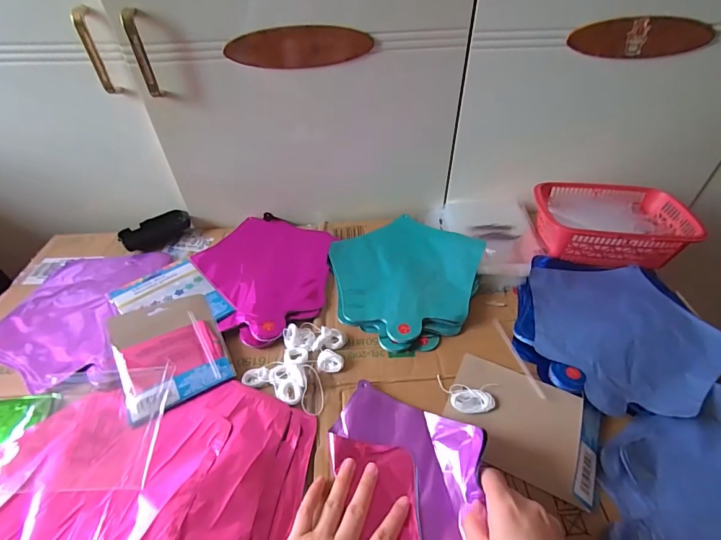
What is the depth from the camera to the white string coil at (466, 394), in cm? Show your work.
Opposite edges: (440, 388), (494, 397)
True size across the view ≈ 6.1 cm
Size in the image = √((494 - 440)² + (397 - 388)²) = 55 px
Focal length ≈ 380 px
Depth = focal length · true size / size in the image = 380 · 6.1 / 55 = 42.1 cm
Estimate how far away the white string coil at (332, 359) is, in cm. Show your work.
Opposite edges: (316, 361), (344, 361)
True size across the view ≈ 3.3 cm
Size in the image = 344 - 316 = 28 px
Depth = focal length · true size / size in the image = 380 · 3.3 / 28 = 44.8 cm
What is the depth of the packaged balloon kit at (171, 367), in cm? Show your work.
Opposite edges: (118, 373), (222, 336)
True size across the view ≈ 13.3 cm
Size in the image = √((222 - 118)² + (373 - 336)²) = 110 px
Depth = focal length · true size / size in the image = 380 · 13.3 / 110 = 45.9 cm
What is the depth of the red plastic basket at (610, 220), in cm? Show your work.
Opposite edges: (535, 223), (706, 232)
True size across the view ≈ 26.7 cm
Size in the image = √((706 - 535)² + (232 - 223)²) = 171 px
Depth = focal length · true size / size in the image = 380 · 26.7 / 171 = 59.3 cm
